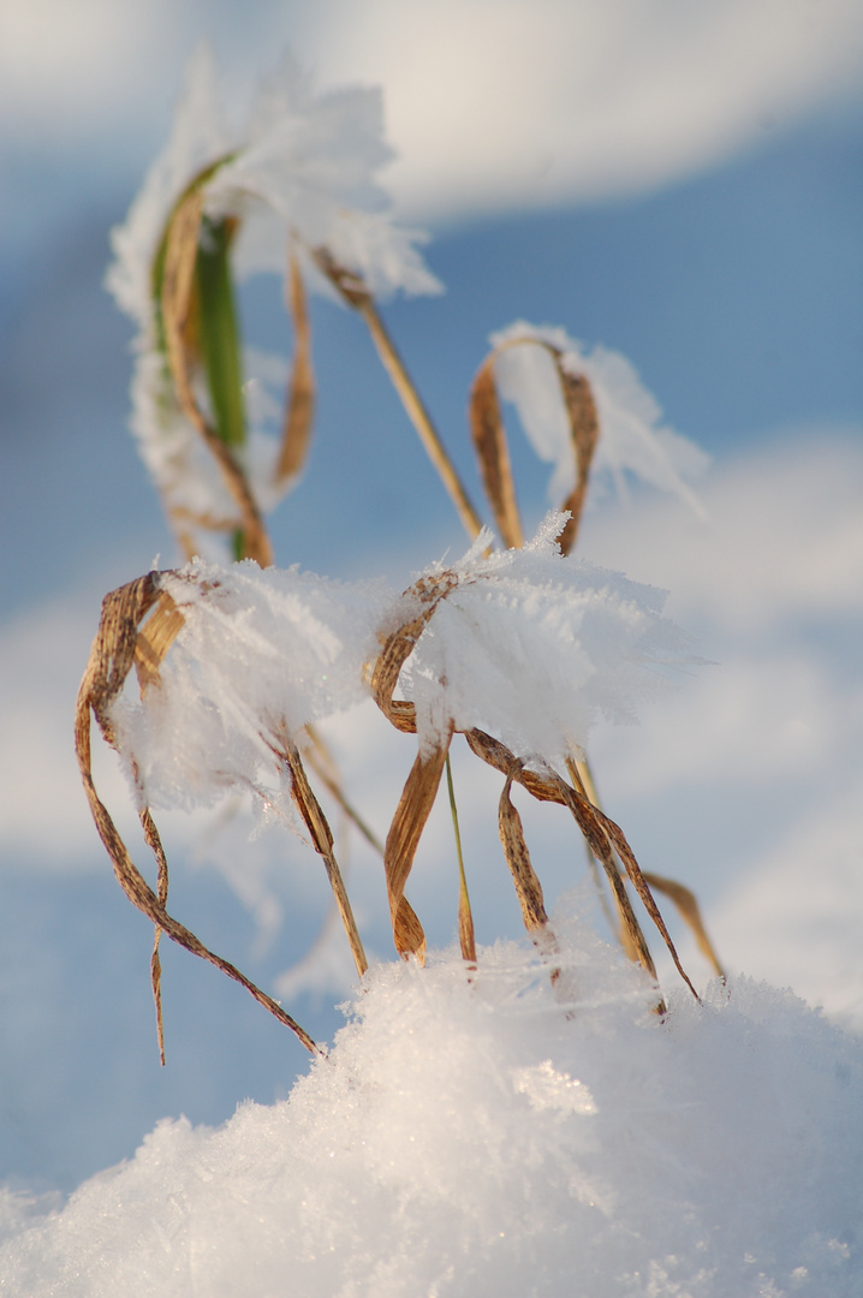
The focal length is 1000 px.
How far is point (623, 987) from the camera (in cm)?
12.4
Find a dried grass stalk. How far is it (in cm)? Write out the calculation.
Pixel: (126, 873)
Edge pixels: (107, 596), (161, 1055)
Size in the image = √((161 − 107)² + (1055 − 596)²) = 462 px
Actual size ≈ 5.3 cm
Distance = focal length × actual size ÷ size in the image = 1000 × 5.3 ÷ 462 = 11.5 cm
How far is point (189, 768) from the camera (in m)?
0.118
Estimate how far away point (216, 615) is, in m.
0.115
